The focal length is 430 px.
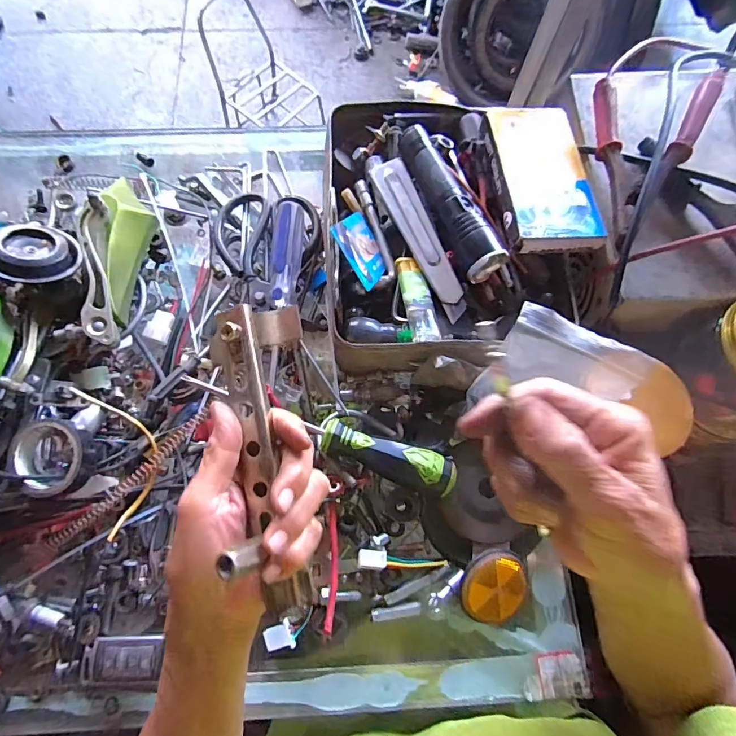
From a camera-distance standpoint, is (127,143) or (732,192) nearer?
(732,192)

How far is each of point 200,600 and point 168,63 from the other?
2217 millimetres

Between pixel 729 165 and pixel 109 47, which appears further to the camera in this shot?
pixel 109 47

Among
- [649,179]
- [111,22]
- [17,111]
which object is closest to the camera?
[649,179]

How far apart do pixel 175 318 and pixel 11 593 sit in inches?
9.74

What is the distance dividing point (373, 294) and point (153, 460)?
0.236 meters

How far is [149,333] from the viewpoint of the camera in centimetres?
38.0

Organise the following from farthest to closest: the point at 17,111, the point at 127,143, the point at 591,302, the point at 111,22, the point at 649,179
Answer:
the point at 111,22 > the point at 17,111 > the point at 127,143 > the point at 591,302 > the point at 649,179

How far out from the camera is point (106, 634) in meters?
0.308

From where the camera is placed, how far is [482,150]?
1.306 ft

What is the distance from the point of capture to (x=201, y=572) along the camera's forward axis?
22.4cm

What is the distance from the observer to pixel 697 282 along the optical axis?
367mm

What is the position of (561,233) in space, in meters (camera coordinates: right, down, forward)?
(0.151, -0.104, 0.356)

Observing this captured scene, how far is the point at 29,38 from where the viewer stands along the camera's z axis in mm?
1825

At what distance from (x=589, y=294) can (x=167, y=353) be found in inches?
14.93

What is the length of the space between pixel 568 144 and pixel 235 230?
0.316 m

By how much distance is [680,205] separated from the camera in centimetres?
38.9

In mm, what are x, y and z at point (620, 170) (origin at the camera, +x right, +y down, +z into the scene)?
(200, -155, 365)

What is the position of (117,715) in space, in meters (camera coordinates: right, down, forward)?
(-0.185, 0.257, 0.295)

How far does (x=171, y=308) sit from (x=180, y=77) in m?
1.905

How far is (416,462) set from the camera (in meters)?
0.326

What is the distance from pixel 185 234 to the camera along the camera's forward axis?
0.426m

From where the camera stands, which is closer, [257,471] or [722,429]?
[257,471]
